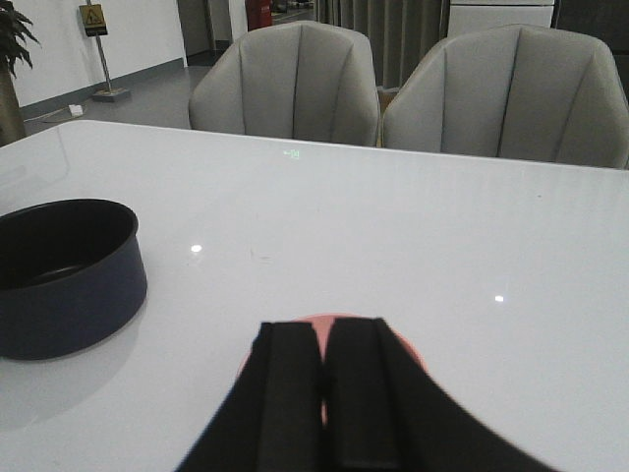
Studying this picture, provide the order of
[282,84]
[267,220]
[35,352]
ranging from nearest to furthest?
1. [35,352]
2. [267,220]
3. [282,84]

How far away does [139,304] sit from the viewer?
0.490 metres

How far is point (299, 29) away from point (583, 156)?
0.702 metres

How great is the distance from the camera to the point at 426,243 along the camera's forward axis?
587 millimetres

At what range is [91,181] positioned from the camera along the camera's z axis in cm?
80.6

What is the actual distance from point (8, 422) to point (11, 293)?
0.101 metres

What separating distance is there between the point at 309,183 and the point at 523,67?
57.2 centimetres

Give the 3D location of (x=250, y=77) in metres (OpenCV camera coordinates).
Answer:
(-0.169, -0.368, 1.198)

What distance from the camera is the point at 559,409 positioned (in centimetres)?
37.1

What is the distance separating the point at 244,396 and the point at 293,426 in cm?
1.2

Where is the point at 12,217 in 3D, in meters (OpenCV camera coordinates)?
(-0.322, -0.008, 0.511)

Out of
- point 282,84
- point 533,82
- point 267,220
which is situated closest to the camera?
point 267,220

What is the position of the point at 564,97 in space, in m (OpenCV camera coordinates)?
(0.488, -0.253, 0.963)

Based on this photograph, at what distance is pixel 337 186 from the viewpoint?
74.4 centimetres

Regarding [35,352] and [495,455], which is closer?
[495,455]

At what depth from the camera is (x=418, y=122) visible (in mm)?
1049

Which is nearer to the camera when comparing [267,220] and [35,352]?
[35,352]

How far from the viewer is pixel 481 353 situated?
16.75 inches

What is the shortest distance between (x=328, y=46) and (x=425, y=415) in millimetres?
1149

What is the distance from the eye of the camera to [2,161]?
0.901 metres

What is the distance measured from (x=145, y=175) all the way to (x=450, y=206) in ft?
1.641

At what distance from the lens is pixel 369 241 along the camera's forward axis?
1.962 ft

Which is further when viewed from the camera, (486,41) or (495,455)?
(486,41)
